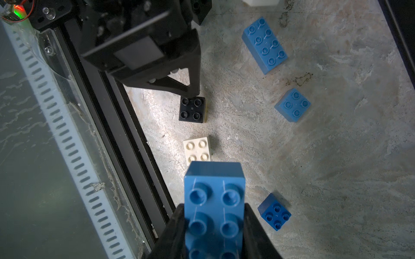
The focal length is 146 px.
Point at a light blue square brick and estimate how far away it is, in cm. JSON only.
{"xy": [293, 105], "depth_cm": 20.1}
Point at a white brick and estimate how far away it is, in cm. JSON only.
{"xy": [197, 150], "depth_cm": 19.2}
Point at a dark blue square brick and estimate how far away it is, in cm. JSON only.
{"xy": [275, 212], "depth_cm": 21.0}
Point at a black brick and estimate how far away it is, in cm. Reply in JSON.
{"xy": [193, 110], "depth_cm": 20.1}
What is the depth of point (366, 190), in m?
0.23
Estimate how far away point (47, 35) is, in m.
0.22
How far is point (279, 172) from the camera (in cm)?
22.6
